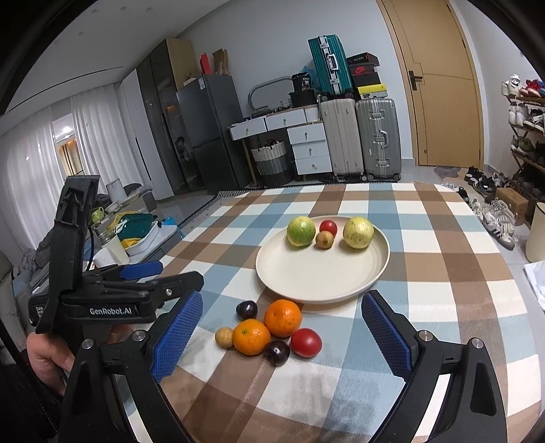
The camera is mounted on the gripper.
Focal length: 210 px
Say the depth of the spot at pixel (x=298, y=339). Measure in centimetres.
roughly 18.5 cm
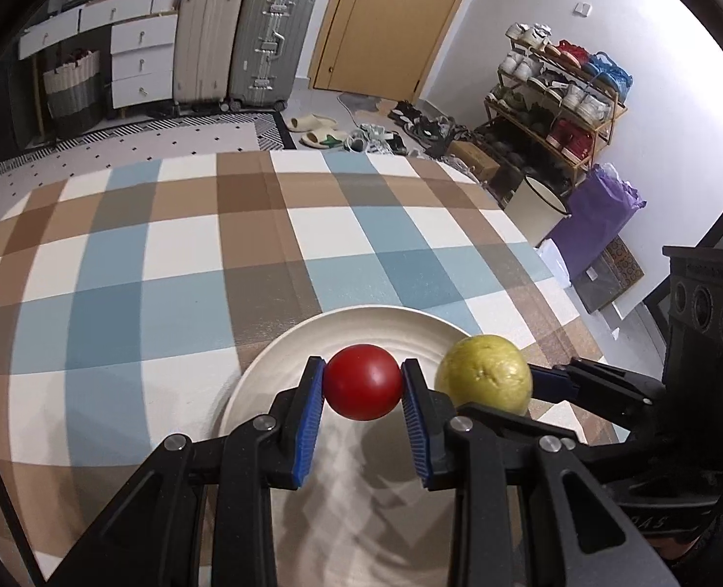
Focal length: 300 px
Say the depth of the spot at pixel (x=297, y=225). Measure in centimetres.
roughly 25.6 cm
